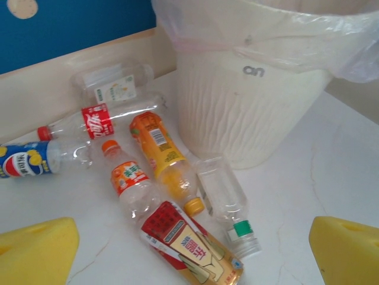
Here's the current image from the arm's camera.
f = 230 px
**Question:** Which way, and how far, should the hand shift sideways to be centered on the blue-labelled bottle at pixel (26, 163)?
**Answer:** Just about 26.0cm to the left.

**Question:** Which is closer, the red-labelled bottle at pixel (95, 121) or the orange-labelled bottle at pixel (157, 145), to the gripper fingertips?
**Answer:** the orange-labelled bottle

**Question:** How far does the hand need to go straight ahead to be even with the blue-labelled bottle at pixel (26, 163)?
**Answer:** Looks like 24.1cm.

